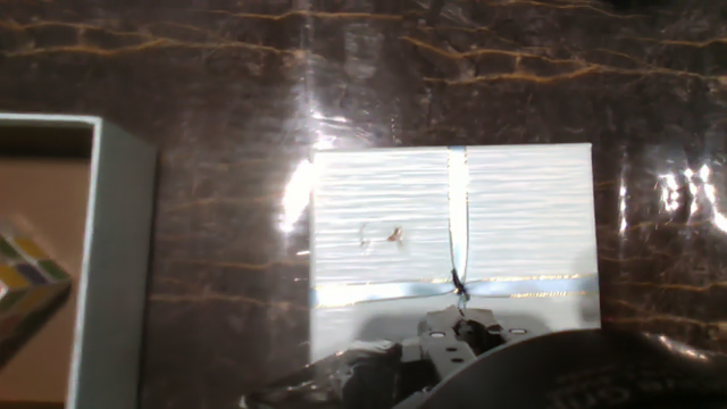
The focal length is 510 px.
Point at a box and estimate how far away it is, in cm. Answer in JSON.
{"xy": [478, 210], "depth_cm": 26.9}
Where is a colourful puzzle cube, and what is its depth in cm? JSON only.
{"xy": [34, 278], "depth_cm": 25.8}
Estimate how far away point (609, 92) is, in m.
0.31
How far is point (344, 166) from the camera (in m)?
0.27
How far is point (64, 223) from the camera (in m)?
0.29
